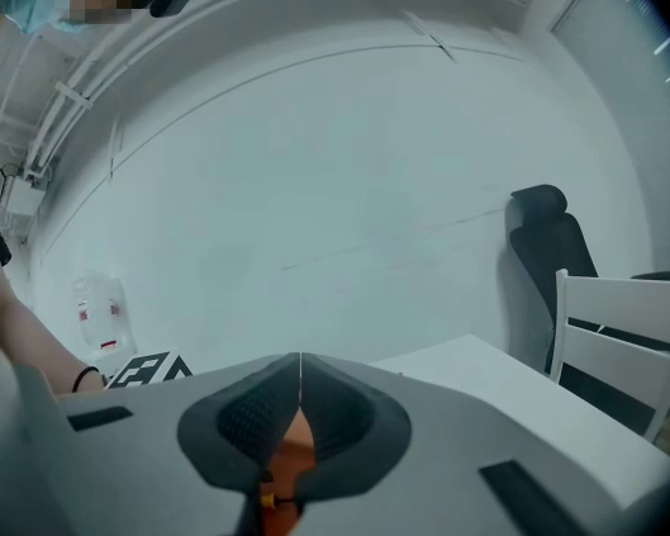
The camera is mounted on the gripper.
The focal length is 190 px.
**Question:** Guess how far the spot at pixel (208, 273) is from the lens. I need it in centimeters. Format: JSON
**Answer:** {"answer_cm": 75.7}

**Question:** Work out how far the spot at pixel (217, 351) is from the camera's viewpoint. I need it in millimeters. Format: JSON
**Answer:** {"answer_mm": 764}

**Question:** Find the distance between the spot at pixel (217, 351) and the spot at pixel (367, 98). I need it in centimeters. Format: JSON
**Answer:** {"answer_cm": 141.2}

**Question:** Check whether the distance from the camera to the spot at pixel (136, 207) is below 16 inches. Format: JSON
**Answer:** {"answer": false}

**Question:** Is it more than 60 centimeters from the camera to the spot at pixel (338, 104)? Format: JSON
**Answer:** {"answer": true}

